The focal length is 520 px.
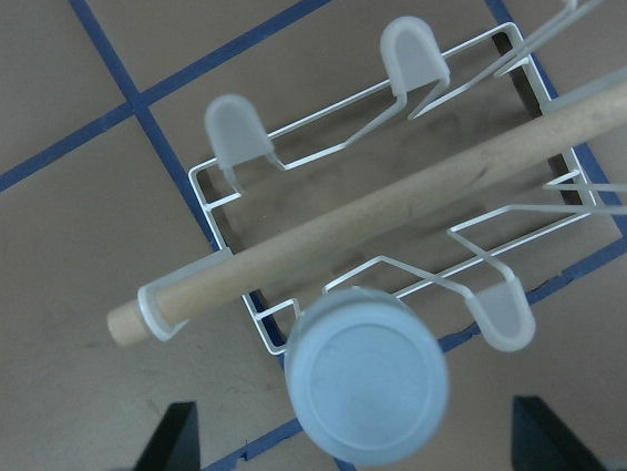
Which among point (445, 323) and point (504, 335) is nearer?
point (504, 335)

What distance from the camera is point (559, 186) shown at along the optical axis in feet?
1.089

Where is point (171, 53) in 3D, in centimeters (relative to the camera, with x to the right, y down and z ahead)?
(-9.4, -12.0, 33.6)

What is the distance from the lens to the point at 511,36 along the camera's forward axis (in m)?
0.328

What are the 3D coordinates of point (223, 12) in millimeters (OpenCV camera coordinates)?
(-59, -146, 334)

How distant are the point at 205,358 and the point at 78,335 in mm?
87

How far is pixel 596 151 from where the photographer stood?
333 mm

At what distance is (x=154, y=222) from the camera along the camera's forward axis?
1.122 ft

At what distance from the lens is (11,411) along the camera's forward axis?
1.152 ft

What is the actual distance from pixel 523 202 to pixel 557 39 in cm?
10.8

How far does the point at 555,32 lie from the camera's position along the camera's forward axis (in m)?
0.323

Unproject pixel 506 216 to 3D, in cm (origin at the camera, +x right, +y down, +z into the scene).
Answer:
(12.6, -1.2, 33.6)

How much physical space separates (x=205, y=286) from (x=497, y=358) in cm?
24.4

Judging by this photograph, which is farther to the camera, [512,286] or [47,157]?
[47,157]

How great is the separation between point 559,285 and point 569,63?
144 mm

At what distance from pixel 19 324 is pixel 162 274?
0.103m

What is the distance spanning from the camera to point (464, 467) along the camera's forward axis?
34.6 cm

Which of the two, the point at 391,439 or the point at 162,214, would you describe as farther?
the point at 162,214

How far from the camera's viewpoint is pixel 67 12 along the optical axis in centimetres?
33.6

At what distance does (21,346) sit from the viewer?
1.144ft

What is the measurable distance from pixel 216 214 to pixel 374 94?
0.130 m
